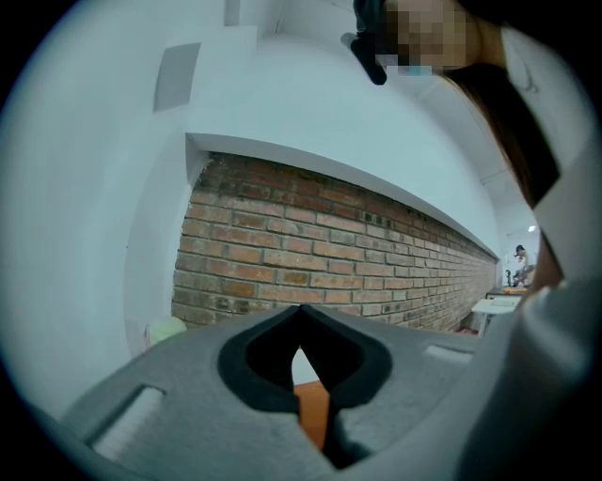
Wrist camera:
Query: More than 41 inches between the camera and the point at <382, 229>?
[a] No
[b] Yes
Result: a
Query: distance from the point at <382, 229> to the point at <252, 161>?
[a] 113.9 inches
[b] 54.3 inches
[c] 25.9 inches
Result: c
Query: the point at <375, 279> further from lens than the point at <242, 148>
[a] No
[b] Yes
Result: b
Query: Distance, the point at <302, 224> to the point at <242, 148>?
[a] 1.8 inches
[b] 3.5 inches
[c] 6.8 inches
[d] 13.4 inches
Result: d
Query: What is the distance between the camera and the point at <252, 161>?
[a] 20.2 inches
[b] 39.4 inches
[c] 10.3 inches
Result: a
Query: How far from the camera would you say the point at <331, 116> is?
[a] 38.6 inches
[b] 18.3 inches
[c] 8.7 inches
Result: b
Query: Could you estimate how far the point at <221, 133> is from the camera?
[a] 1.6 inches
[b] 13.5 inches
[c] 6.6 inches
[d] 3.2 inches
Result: b
